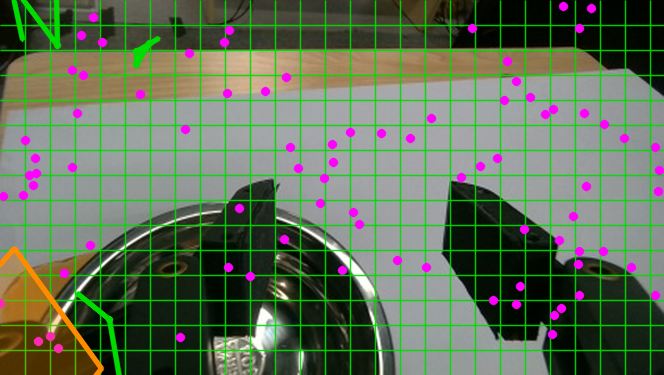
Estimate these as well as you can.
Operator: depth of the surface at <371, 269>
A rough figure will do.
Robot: Roughly 23 centimetres.
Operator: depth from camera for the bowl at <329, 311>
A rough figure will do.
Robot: Estimated at 18 centimetres.
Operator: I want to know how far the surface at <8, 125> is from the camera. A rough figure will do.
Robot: 22 centimetres or so.
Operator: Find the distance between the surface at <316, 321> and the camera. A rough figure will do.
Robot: Roughly 18 centimetres.
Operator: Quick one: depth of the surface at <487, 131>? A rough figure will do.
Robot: Roughly 35 centimetres from the viewpoint.
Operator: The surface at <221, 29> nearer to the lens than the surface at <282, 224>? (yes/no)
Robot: no
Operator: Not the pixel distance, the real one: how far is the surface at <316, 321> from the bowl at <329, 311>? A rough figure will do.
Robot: I get 1 centimetre.
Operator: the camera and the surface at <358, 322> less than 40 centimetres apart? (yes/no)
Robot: yes
